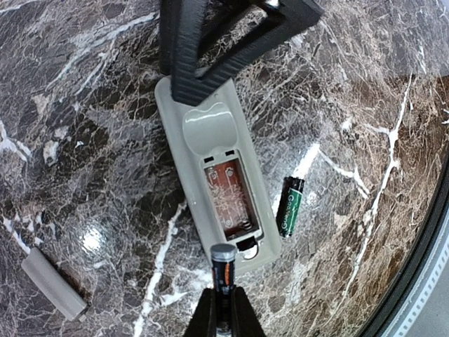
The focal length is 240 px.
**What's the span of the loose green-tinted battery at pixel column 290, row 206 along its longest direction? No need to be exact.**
Roughly 42 mm at its longest.

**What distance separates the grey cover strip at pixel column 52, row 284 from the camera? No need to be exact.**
The grey cover strip at pixel column 52, row 284 sits about 127 mm away.

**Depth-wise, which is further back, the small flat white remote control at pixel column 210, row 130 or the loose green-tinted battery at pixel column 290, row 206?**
I'd go with the loose green-tinted battery.

